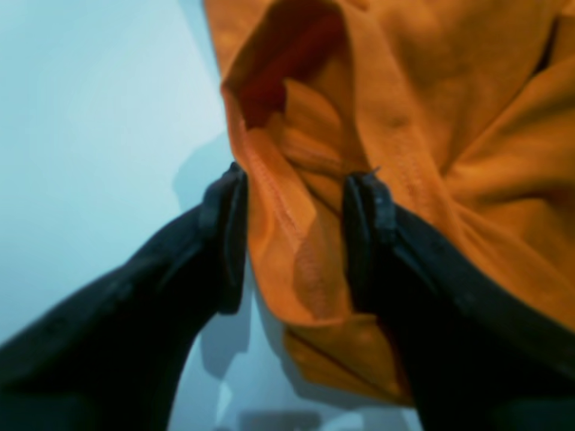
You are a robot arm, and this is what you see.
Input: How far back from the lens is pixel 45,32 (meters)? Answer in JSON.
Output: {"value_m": 0.135}
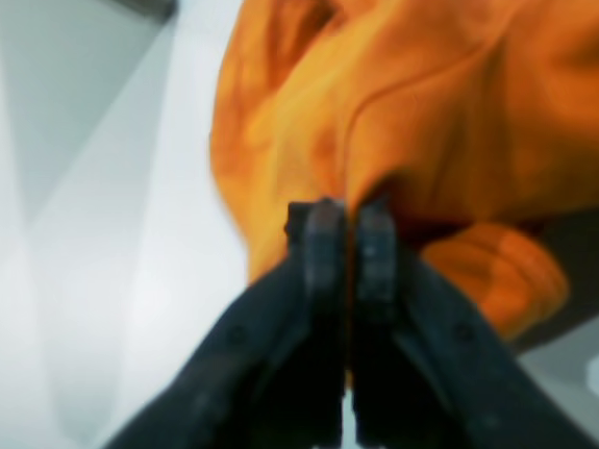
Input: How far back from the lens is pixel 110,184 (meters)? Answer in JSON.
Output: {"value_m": 0.322}
